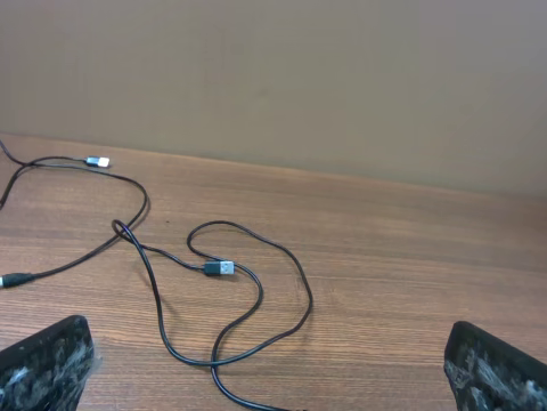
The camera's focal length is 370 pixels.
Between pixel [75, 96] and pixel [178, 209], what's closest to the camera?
Pixel [178, 209] is nearer.
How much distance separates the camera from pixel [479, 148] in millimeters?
657 mm or so.
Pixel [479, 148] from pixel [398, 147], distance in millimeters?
I get 150 mm.
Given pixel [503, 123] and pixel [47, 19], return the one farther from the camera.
Pixel [503, 123], by depth.
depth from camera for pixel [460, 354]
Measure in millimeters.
89 mm from the camera.
